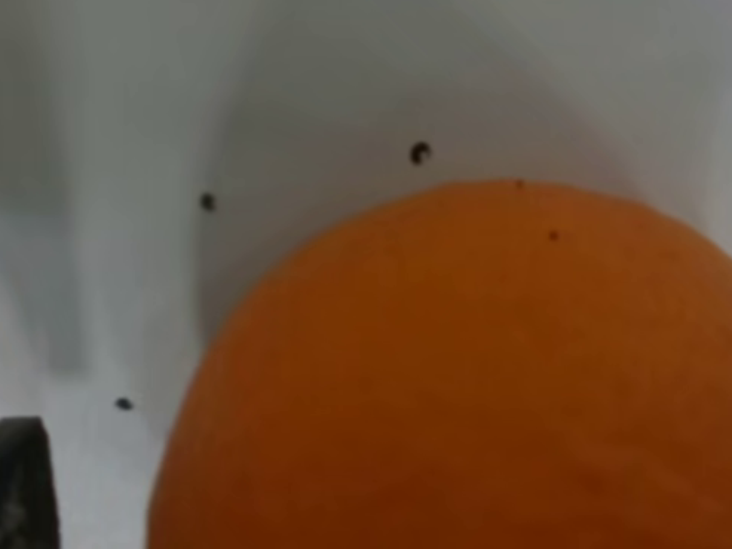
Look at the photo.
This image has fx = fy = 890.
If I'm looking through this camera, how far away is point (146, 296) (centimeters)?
approx. 12.5 centimeters
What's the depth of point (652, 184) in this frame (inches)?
approx. 4.7 inches
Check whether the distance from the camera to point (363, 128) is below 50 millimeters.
nope
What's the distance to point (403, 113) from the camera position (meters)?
approx. 0.116 meters
